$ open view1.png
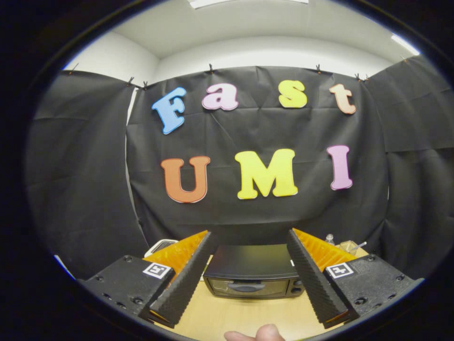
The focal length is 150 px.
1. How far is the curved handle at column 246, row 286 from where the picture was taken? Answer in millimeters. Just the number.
317
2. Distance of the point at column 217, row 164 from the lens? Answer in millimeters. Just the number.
878
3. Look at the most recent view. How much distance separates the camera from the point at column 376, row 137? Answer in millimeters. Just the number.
664
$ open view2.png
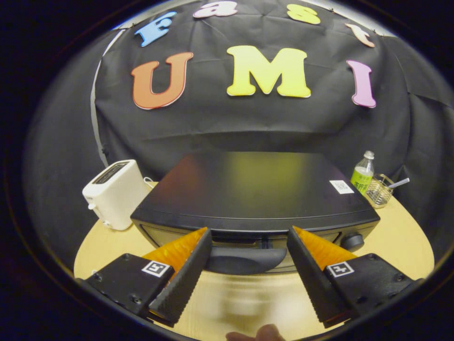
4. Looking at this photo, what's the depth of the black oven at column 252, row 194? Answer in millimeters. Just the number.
194
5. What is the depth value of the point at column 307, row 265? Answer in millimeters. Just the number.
73
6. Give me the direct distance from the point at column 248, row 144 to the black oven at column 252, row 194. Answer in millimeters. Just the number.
457
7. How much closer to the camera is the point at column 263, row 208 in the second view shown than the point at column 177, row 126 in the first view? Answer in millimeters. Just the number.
751
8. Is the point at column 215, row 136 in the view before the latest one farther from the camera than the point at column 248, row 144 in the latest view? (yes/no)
Yes
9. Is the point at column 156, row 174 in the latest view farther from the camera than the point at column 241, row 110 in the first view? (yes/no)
No
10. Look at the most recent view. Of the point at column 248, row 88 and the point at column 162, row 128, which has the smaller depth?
point at column 248, row 88
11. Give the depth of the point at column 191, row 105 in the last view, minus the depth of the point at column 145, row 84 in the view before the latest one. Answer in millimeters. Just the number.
-427
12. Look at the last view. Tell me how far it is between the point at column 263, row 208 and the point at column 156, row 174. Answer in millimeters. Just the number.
665
